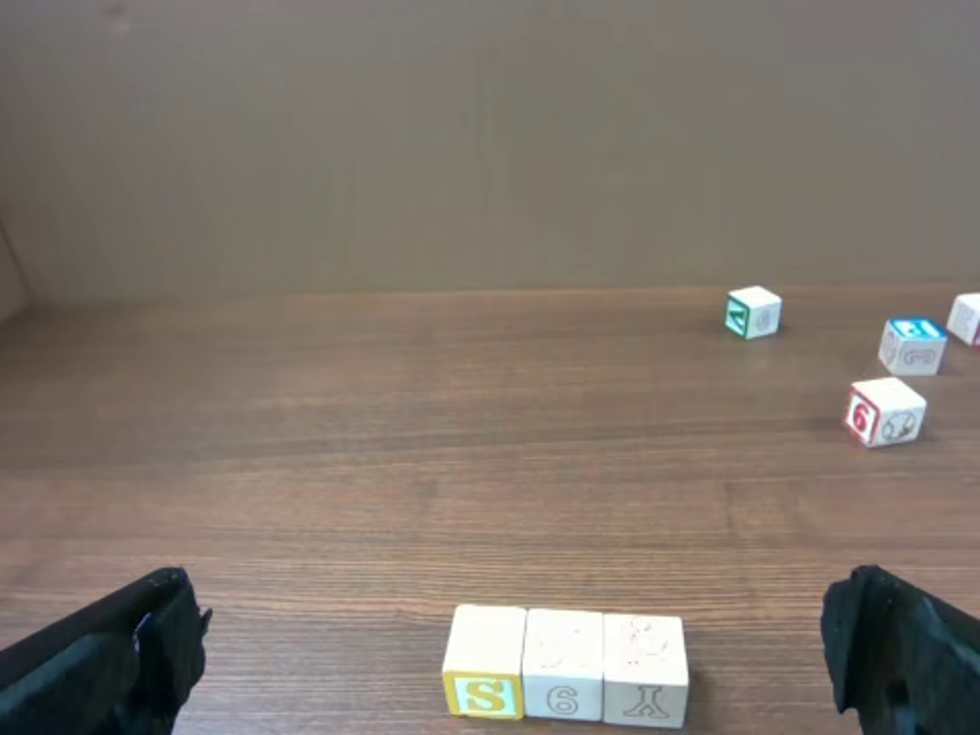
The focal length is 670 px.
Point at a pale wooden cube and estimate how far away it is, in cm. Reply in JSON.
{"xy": [648, 674], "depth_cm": 23.8}
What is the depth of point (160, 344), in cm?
56.7
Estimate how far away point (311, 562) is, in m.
0.334
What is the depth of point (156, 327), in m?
0.593
